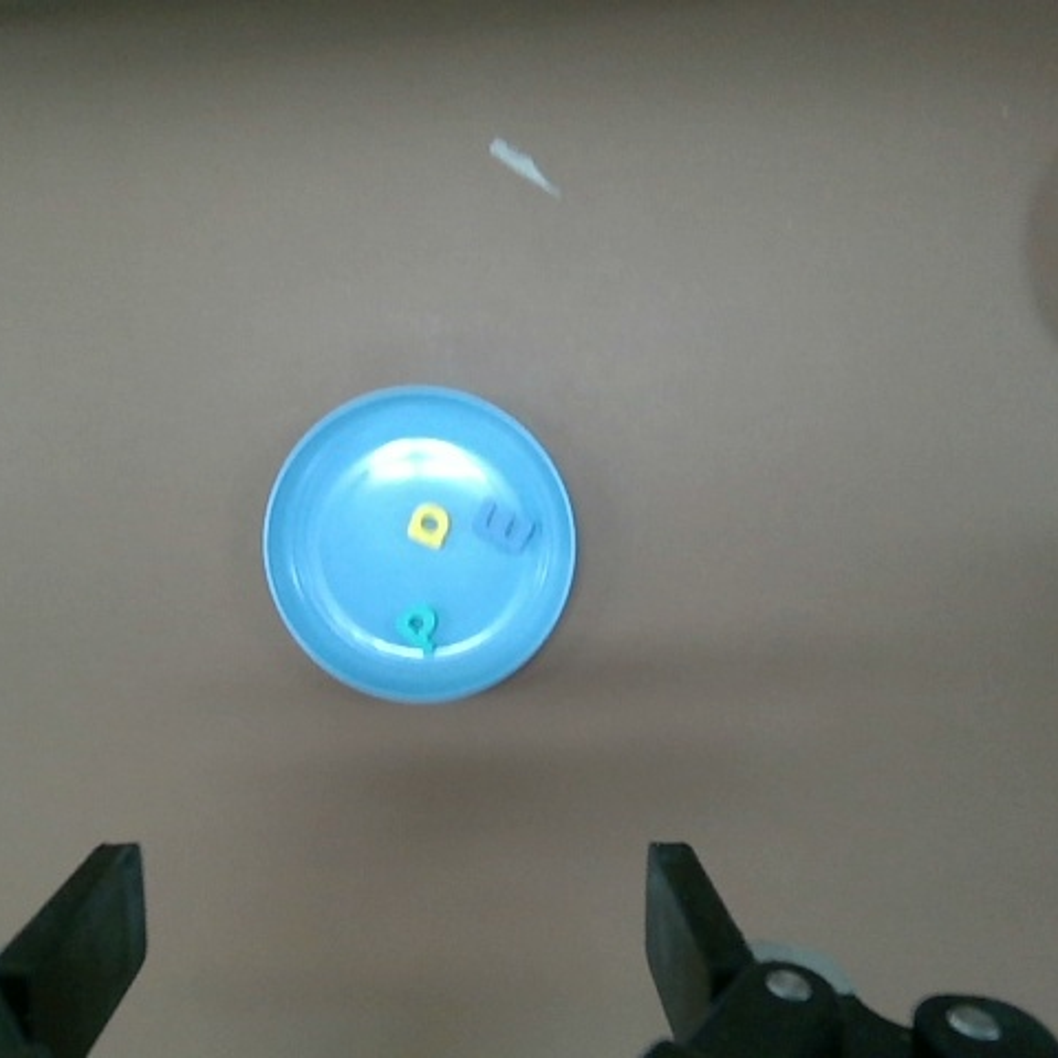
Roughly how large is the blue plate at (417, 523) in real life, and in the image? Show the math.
True size ≈ 19.8 cm
Edge pixels: (419, 389), (419, 702)
Apparent size = 702 - 389 = 313 px
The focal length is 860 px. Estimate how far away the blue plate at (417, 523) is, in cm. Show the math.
Distance from the camera = focal length × true size / apparent size = 860 × 19.8 / 313 = 54.4 cm
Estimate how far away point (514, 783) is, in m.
0.566
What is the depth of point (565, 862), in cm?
56.7
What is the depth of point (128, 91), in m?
0.554
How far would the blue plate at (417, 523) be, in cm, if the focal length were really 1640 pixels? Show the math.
Distance from the camera = focal length × true size / apparent size = 1640 × 19.8 / 313 = 103.7 cm
